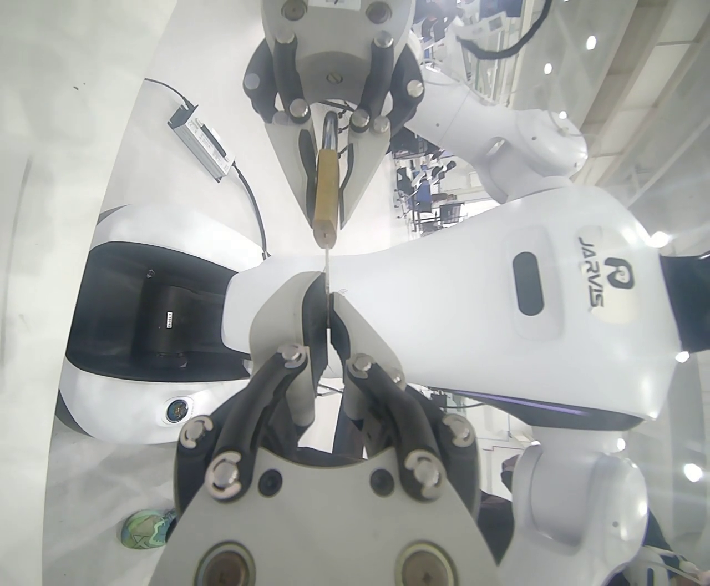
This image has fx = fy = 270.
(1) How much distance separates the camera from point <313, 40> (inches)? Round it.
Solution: 4 inches
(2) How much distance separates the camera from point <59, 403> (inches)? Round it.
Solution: 19 inches
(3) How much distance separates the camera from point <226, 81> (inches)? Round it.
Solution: 49 inches
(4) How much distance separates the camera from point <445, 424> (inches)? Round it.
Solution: 3 inches
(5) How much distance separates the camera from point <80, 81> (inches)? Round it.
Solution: 9 inches
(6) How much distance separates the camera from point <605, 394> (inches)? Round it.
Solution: 9 inches
